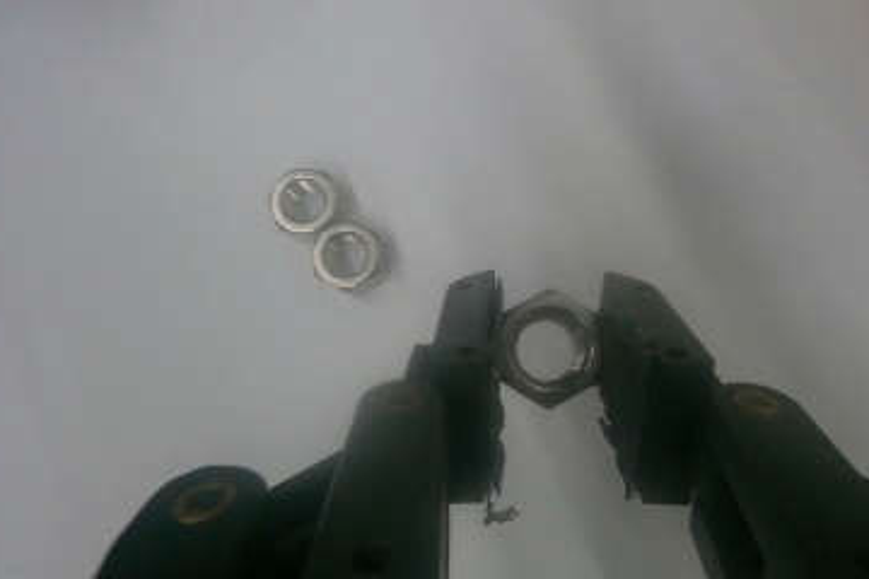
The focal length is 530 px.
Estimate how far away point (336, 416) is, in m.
0.169
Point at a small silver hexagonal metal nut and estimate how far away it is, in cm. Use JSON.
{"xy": [544, 307], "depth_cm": 9.1}
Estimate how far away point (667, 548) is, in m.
0.163
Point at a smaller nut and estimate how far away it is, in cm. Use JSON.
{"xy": [346, 273], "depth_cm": 17.5}
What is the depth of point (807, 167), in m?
0.179
